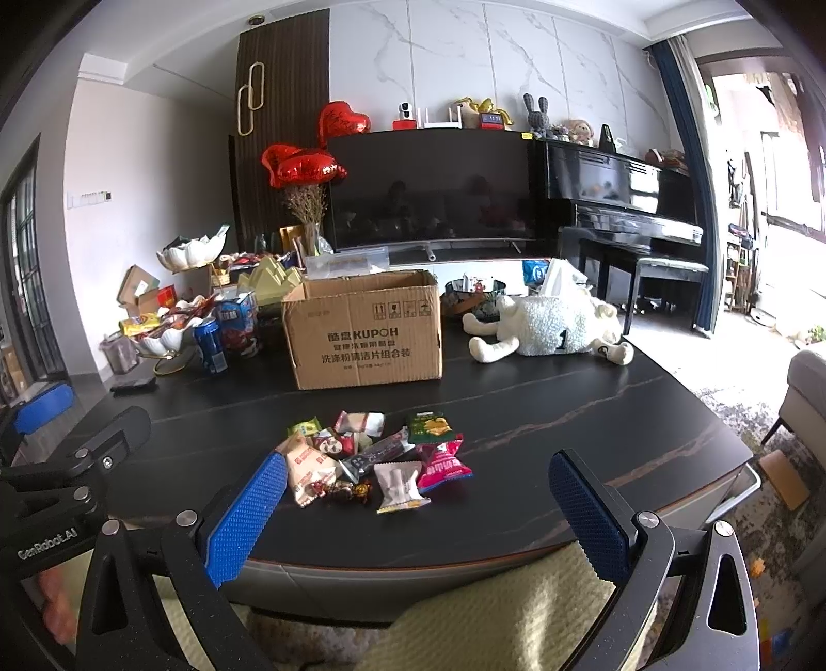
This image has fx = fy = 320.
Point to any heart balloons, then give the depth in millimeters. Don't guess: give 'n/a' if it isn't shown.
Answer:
(300, 165), 1339 millimetres
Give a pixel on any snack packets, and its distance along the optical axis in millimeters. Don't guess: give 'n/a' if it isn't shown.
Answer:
(372, 460), 338 millimetres
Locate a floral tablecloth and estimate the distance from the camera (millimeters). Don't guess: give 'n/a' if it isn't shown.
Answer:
n/a
